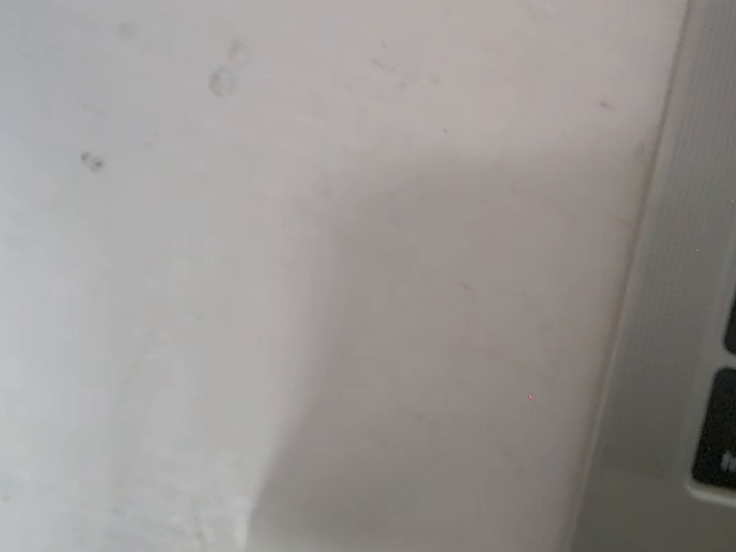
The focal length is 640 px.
Give an estimate of the distance between the spot at (401, 415) and the spot at (448, 63). Use cm. Reply in plain English.
Somewhere around 4.5 cm.

From the camera's point of view, is the spot at (563, 176) more than 20 cm away? Return a boolean.
false

Checking: how far is the spot at (10, 242) from my camera right now in cm? Reply in plain English.
Approximately 10.2 cm.

